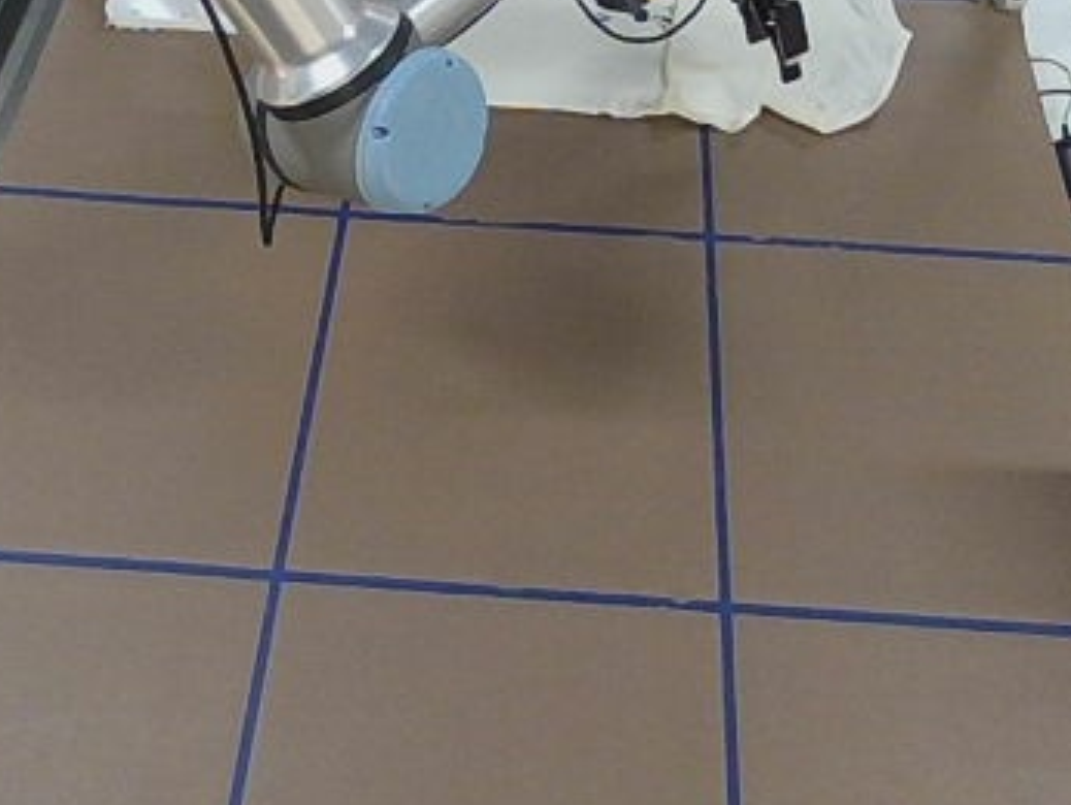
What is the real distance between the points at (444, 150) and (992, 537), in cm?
63.6
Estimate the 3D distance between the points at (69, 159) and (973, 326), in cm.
99.5
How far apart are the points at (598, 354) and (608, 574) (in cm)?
22.6
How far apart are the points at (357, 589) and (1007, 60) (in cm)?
99.4
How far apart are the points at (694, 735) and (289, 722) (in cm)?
33.6
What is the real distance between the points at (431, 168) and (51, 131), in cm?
69.8
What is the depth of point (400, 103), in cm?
75.7
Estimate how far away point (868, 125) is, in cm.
132.6
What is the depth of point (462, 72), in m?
0.793
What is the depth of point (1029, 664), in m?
0.978
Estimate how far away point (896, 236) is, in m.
1.238
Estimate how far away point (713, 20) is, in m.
1.414
